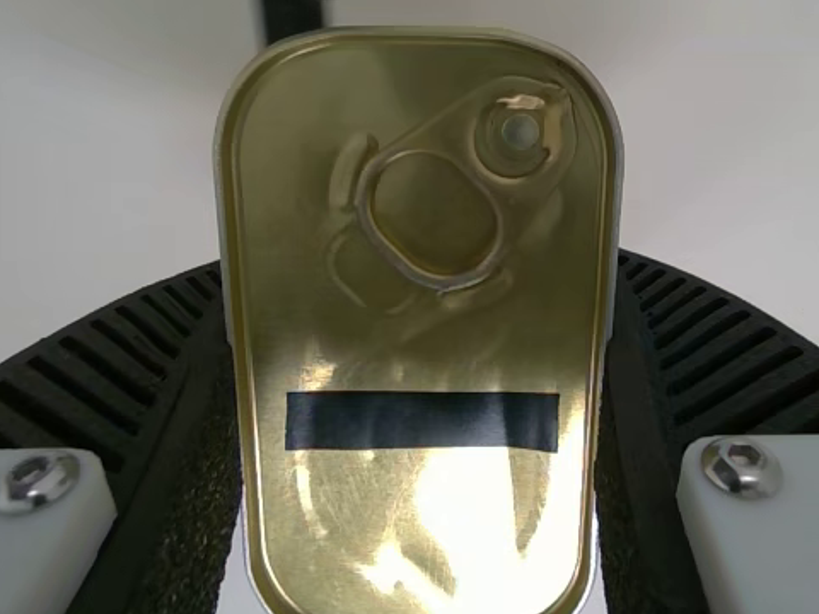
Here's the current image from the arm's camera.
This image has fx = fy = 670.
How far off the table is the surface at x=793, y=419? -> 0.125 m
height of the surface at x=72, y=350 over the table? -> 0.106 m
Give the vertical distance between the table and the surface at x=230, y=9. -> 0.000 m
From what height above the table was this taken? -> 0.191 m
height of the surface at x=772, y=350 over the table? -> 0.114 m
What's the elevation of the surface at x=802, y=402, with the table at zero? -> 0.123 m
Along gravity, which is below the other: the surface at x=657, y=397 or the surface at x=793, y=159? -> The surface at x=793, y=159
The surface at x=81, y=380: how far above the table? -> 0.114 m
